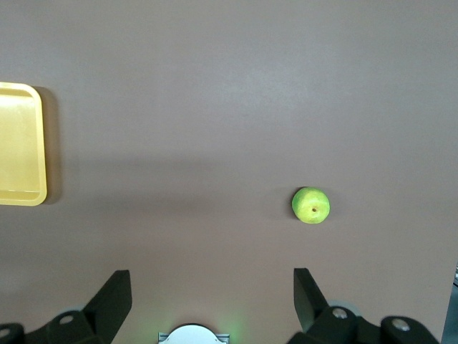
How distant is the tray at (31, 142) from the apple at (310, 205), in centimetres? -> 63.7 cm
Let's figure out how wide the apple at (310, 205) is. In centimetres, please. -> 8.4 cm
